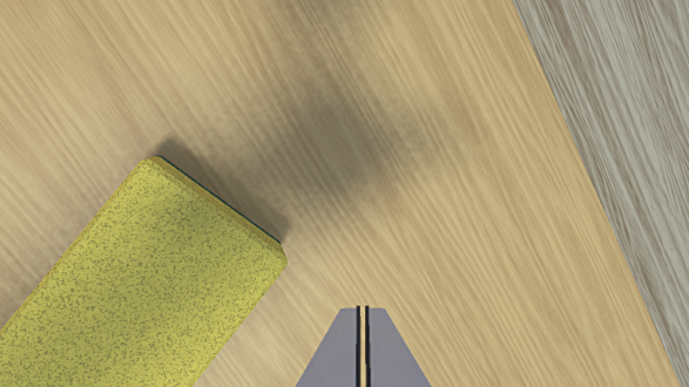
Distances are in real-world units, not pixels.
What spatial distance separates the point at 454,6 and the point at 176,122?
149 mm

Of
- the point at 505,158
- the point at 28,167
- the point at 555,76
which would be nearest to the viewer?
the point at 28,167

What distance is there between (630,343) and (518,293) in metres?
0.10

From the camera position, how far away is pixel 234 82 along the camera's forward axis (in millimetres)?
209

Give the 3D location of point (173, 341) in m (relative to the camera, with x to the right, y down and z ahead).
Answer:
(-0.070, 0.061, 0.186)

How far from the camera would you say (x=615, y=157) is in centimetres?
133.9

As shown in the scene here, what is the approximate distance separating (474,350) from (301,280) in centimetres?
11.2

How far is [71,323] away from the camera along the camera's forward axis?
17.6 centimetres

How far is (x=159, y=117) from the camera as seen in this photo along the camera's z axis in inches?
8.00

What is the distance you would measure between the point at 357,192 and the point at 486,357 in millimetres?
127

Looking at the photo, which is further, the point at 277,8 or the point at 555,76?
the point at 555,76

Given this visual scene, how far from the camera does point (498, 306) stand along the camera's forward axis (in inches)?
10.21

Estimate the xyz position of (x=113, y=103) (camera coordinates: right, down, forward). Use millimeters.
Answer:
(-101, -39, 198)

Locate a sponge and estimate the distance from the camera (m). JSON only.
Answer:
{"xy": [135, 298], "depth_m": 0.180}

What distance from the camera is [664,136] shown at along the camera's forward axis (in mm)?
1372

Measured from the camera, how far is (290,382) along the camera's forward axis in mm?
235

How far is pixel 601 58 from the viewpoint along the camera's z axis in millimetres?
1281
